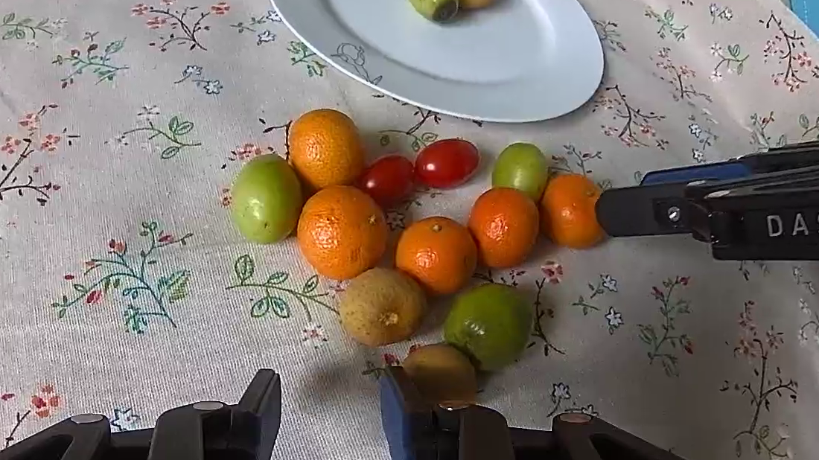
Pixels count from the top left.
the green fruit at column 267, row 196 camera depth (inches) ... 7.8
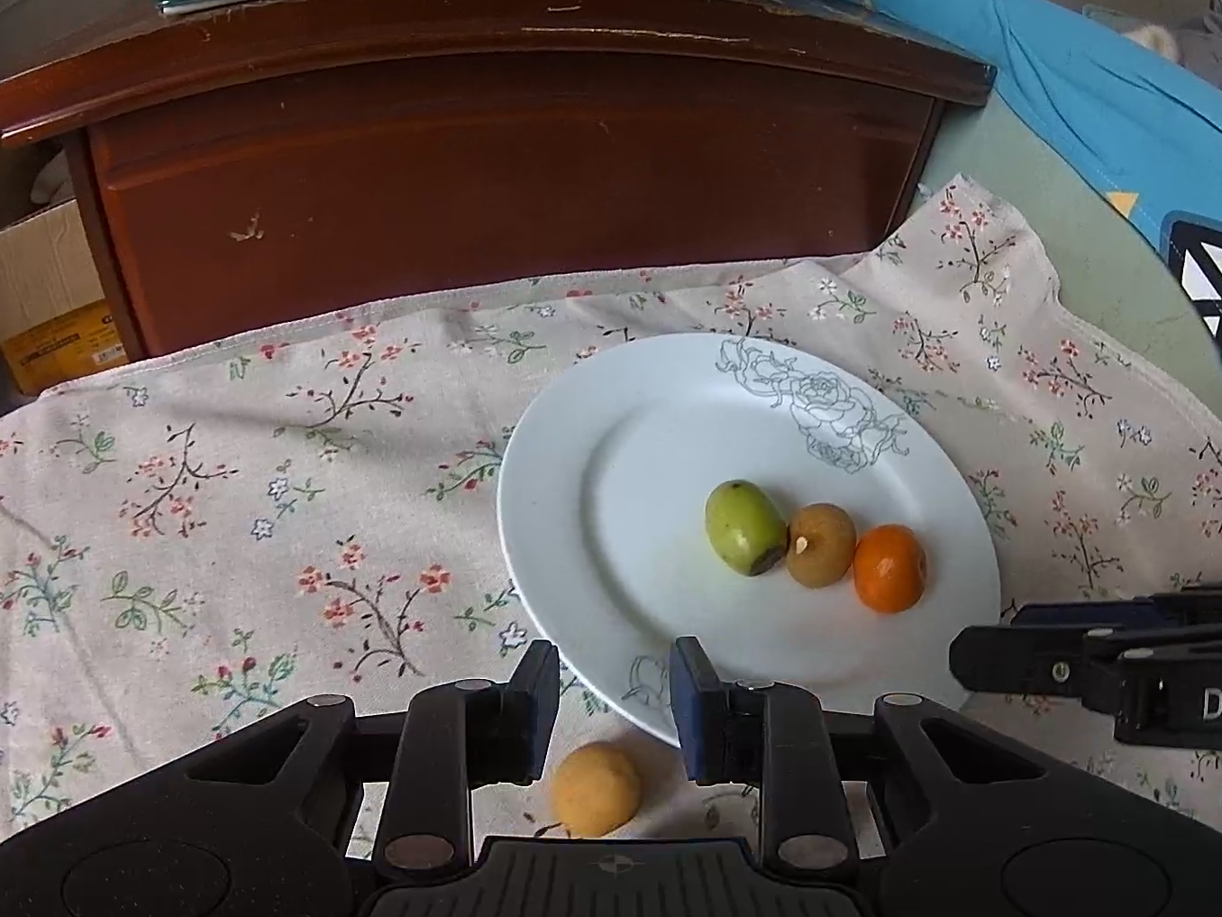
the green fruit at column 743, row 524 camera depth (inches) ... 9.0
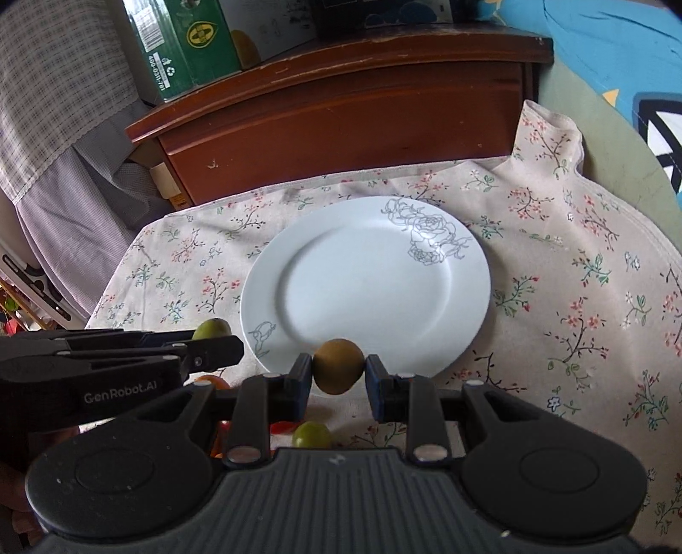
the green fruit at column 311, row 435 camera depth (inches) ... 6.6
